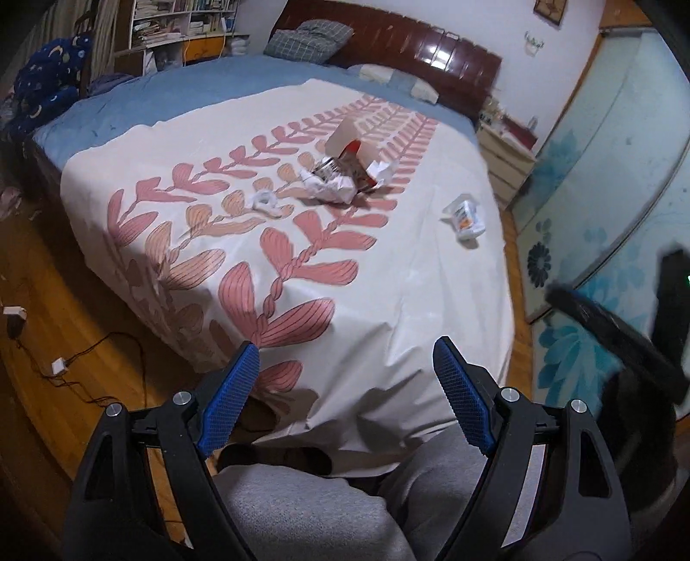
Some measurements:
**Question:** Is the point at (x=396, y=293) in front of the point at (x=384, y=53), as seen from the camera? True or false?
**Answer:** True

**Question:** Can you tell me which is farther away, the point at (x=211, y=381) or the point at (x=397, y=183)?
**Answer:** The point at (x=397, y=183) is farther.

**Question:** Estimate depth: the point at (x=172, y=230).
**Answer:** That's 24.0 centimeters.

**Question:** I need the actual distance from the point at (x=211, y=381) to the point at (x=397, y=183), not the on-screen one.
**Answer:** approx 49.3 centimeters

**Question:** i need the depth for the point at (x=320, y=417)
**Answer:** About 21.9 centimeters.

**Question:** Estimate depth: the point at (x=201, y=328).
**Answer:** Somewhere near 24.5 centimeters.

